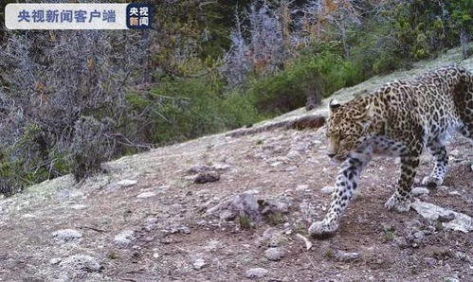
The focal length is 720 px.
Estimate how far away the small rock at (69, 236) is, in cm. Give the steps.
Edges: (54, 238), (81, 232)
Actual size ≈ 24.9 cm
Apparent size = √((81 - 54)² + (238 - 232)²) = 28 px
Depth = focal length · actual size / apparent size = 720 · 24.9 / 28 = 640.3 cm
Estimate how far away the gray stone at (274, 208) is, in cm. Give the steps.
Edges: (258, 207), (288, 208)
Actual size ≈ 28.2 cm
Apparent size = √((288 - 258)² + (208 - 207)²) = 30 px
Depth = focal length · actual size / apparent size = 720 · 28.2 / 30 = 676.8 cm
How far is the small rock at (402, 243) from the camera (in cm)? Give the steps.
Edges: (393, 238), (409, 246)
Actual size ≈ 15.3 cm
Apparent size = √((409 - 393)² + (246 - 238)²) = 18 px
Depth = focal length · actual size / apparent size = 720 · 15.3 / 18 = 612.0 cm
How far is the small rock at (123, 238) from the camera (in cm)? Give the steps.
Edges: (114, 243), (134, 231)
Actual size ≈ 20.5 cm
Apparent size = √((134 - 114)² + (243 - 231)²) = 23 px
Depth = focal length · actual size / apparent size = 720 · 20.5 / 23 = 641.7 cm
